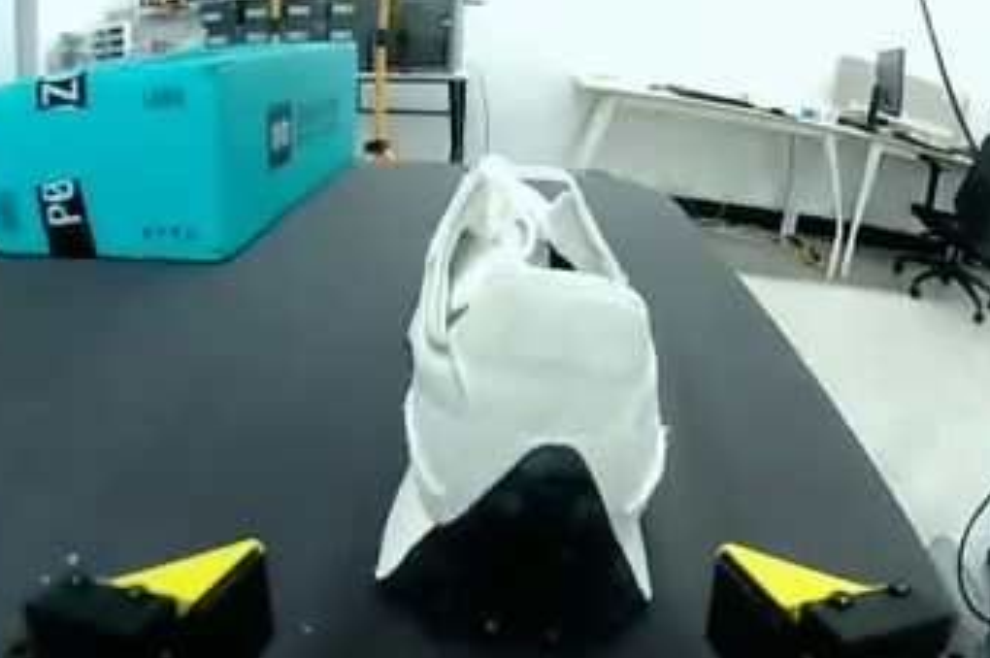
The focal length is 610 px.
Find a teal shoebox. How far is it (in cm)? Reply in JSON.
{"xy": [164, 147], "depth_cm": 39.7}
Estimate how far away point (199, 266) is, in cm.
43.7
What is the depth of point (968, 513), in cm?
123.3
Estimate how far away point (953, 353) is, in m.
2.062
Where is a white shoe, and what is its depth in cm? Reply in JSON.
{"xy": [528, 359], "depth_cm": 14.3}
